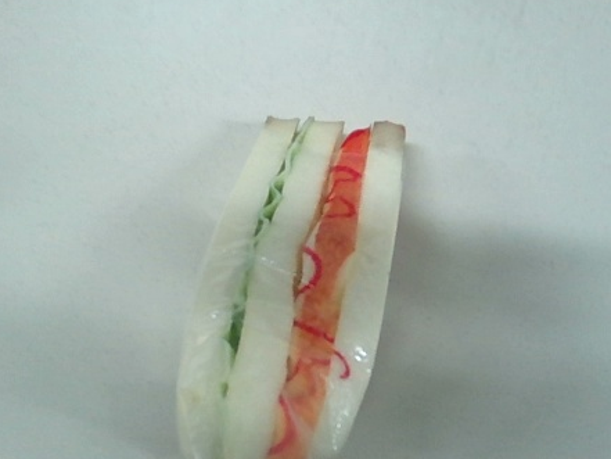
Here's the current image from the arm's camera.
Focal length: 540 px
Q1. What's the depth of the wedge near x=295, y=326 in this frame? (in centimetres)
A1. 13.5

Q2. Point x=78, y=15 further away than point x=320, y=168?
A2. yes

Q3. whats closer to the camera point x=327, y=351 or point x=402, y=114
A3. point x=327, y=351

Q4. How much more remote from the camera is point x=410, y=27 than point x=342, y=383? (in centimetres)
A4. 6.9

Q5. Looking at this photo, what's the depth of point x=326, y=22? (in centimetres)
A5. 20.0

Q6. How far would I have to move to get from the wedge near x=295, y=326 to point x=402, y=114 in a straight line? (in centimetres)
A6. 10.4

